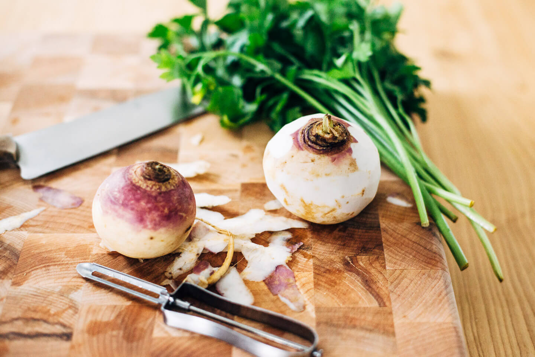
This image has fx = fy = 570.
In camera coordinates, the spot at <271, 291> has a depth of 0.36 meters.
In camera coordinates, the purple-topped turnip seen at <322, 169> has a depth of 0.37 meters.
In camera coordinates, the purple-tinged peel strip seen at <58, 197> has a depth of 0.42 meters.
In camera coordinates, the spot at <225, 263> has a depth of 0.37 meters.
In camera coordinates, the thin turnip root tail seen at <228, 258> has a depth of 0.37 meters.
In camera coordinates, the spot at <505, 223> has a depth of 0.46 meters.
